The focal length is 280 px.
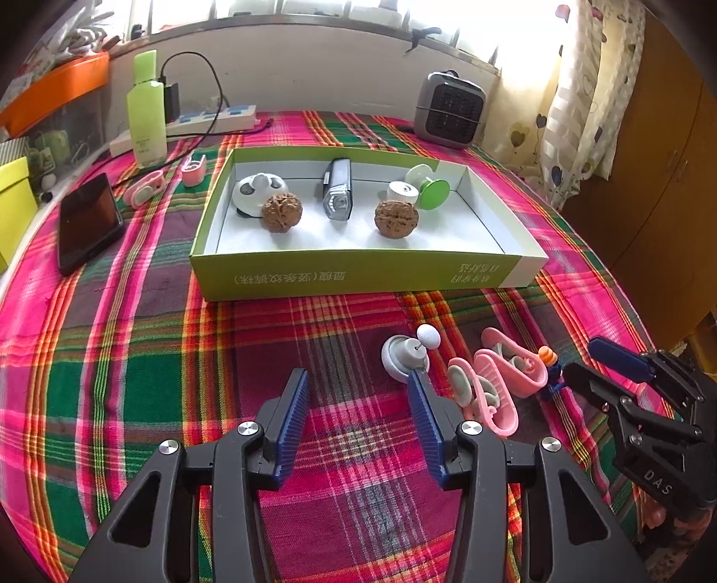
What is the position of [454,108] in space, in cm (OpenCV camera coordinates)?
(15.9, -32.6, 35.3)

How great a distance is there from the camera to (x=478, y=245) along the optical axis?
0.224 meters

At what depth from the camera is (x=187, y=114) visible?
1.025ft

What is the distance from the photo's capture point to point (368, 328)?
0.152 metres

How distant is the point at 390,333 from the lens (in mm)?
153

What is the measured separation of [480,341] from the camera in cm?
16.1

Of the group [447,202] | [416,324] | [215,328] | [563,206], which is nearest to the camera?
[215,328]

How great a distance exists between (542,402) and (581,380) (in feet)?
0.100

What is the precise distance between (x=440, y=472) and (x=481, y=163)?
1.616 ft

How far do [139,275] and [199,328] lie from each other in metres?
0.071

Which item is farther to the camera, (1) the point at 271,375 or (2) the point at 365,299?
(2) the point at 365,299

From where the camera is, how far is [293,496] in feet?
0.307

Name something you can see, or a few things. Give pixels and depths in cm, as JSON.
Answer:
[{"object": "counter", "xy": [135, 359], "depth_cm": 11.2}, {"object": "small white-and-grey knobbed plastic disc", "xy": [406, 357], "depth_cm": 12.9}, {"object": "shallow green cardboard tray", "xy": [359, 278], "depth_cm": 15.3}]

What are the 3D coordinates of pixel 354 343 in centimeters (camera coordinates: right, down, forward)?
(-0.2, 2.0, 14.5)

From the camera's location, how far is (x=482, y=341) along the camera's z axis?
0.523ft

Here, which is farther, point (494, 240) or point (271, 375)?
point (494, 240)

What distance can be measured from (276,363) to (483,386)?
0.348 feet

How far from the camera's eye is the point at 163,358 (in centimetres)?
11.7
